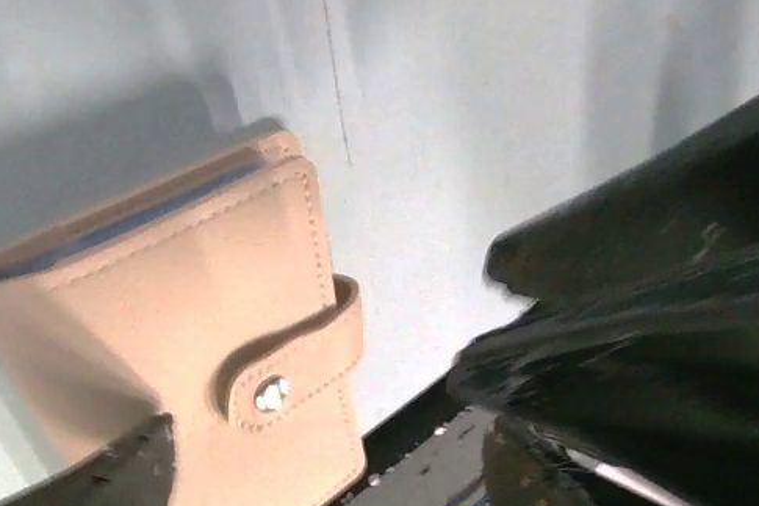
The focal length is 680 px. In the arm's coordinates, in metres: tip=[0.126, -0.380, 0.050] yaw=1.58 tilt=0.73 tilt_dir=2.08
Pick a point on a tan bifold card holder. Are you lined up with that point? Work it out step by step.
Tan bifold card holder: pixel (172, 307)
Where the gripper would land if lowered straight down: (261, 380)
Error right in the image: about -0.020 m
Error up in the image: about 0.025 m
Image right, in the arm's axes = (cos(yaw), sin(yaw)) = (cos(1.58), sin(1.58)) = (-0.009, 1.000)
Image up, in the arm's axes = (-sin(yaw), cos(yaw)) = (-1.000, -0.009)
Move = error right * image right + error up * image up = -0.020 * (-0.009, 1.000) + 0.025 * (-1.000, -0.009) = (-0.025, -0.020) m
Goal = tip + move = (0.126, -0.380) + (-0.025, -0.020) = (0.101, -0.400) m
Length of the move = sqrt((-0.025)^2 + (-0.020)^2) = 0.032 m
Lined up (within 0.02 m)? 0.032 >= 0.02, so no
